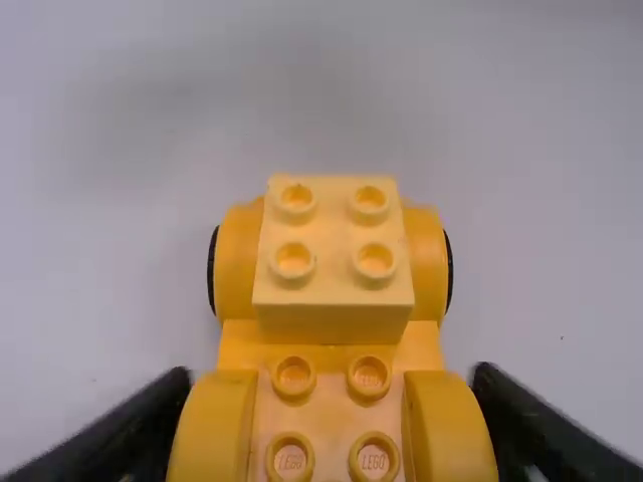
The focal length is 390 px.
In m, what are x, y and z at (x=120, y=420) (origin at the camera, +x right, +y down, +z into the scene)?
(-0.036, 0.030, 0.066)

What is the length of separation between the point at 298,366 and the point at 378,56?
0.18 metres

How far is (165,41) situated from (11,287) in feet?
0.50

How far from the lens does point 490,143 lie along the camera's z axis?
0.545ft

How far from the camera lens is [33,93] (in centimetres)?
17.9

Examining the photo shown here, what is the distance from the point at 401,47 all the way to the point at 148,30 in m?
0.14

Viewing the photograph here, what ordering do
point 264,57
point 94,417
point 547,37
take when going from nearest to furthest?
point 94,417
point 264,57
point 547,37

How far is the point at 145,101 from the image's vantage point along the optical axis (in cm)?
17.7

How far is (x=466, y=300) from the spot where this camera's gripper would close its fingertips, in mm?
52

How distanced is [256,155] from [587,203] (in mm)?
128

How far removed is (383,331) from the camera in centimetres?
8.4

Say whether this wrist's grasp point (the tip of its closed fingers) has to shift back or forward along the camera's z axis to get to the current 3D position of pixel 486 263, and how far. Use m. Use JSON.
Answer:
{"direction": "forward", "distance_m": 0.034}

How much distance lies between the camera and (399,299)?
0.251 ft

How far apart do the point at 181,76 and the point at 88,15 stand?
0.302 feet

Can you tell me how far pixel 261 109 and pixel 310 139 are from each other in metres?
0.03

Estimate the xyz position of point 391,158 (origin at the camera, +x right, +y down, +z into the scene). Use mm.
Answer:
(25, -35, 158)

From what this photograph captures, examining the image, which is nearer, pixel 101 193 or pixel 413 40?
pixel 101 193

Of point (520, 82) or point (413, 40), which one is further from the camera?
point (413, 40)

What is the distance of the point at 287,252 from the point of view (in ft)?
0.27

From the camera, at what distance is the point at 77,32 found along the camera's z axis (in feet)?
0.70

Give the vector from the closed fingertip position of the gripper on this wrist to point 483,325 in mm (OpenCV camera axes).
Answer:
(45, -10, 21)

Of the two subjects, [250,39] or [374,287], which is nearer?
[374,287]

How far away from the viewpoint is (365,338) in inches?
3.39

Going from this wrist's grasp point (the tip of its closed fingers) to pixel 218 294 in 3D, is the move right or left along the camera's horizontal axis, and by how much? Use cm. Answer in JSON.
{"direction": "left", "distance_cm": 2.6}

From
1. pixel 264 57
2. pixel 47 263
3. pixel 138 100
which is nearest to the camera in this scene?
pixel 47 263

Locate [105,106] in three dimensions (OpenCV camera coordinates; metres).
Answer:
(-0.101, -0.062, 0.174)

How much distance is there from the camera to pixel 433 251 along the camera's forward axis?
0.09 m
